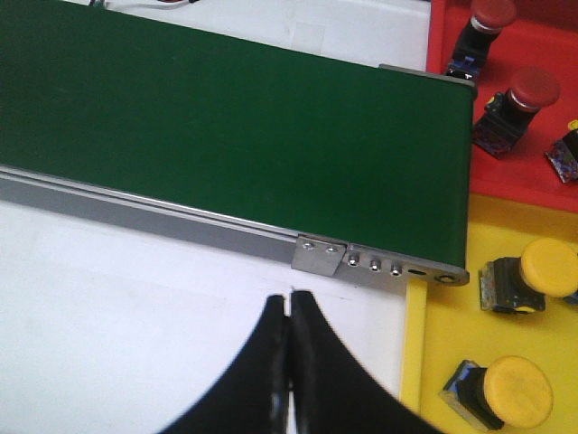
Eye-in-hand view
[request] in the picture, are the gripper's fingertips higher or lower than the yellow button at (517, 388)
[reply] Higher.
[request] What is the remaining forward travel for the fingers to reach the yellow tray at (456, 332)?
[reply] 7.3 inches.
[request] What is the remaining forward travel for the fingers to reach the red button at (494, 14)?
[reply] 12.1 inches.
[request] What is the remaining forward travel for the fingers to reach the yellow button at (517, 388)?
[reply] 4.0 inches.
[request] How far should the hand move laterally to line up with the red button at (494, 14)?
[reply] Right 6.6 inches.
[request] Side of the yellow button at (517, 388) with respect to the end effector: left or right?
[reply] Right.
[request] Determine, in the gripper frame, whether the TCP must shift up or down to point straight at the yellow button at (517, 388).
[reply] Down.
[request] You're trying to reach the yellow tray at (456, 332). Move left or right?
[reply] Right.
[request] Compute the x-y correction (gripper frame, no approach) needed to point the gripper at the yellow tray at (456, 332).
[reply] Right 4.9 inches, down 5.3 inches.
